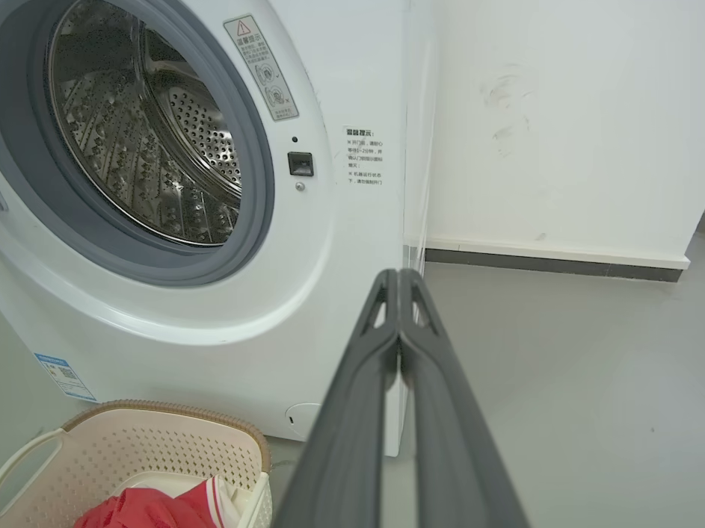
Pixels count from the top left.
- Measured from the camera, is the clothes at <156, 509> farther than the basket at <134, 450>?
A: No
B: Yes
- A: No
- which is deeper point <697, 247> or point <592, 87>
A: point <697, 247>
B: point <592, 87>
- A: point <697, 247>
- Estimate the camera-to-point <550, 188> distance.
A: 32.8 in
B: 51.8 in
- A: 32.8 in
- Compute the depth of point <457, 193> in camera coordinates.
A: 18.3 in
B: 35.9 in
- B: 35.9 in
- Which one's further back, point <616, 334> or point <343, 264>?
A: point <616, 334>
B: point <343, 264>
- A: point <616, 334>
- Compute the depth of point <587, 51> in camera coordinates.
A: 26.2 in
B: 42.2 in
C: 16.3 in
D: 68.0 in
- A: 26.2 in
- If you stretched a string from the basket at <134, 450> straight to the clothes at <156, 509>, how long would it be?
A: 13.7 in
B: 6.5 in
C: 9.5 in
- B: 6.5 in
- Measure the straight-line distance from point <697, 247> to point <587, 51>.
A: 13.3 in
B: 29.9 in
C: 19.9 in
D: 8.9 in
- B: 29.9 in
